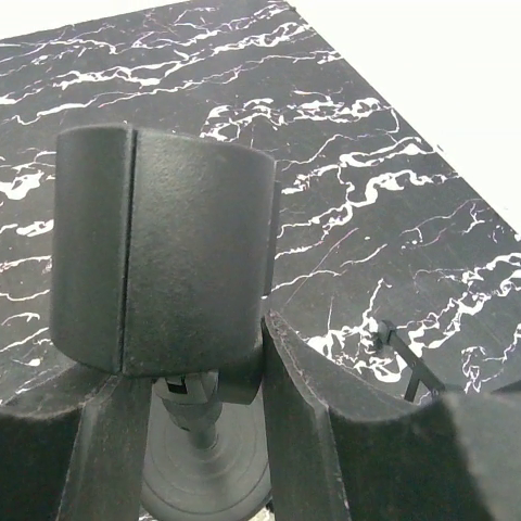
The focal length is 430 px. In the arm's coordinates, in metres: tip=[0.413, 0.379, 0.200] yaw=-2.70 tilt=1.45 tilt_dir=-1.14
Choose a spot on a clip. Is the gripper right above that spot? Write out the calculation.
Clip: pixel (160, 250)
Going straight down, the gripper lands at: (192, 428)
Error right in the picture ≈ -0.013 m
Error up in the picture ≈ -0.027 m (as if seen from straight overhead; perspective puts the point's pixel above the landing spot)
Picture right, in the arm's axes = (cos(yaw), sin(yaw)) = (cos(-2.70), sin(-2.70)) = (-0.904, -0.427)
Picture up, in the arm's axes = (-sin(yaw), cos(yaw)) = (0.427, -0.904)
Move = error right × picture right + error up × picture up = -0.013 × (-0.904, -0.427) + (-0.027) × (0.427, -0.904) = (0.000, 0.030) m
Target = tip + move = (0.413, 0.379) + (0.000, 0.030) = (0.413, 0.409) m
Length of the move = √(0.000² + 0.030²) = 0.030 m
Lined up (within 0.02 m)? 0.030 ≥ 0.02, so no
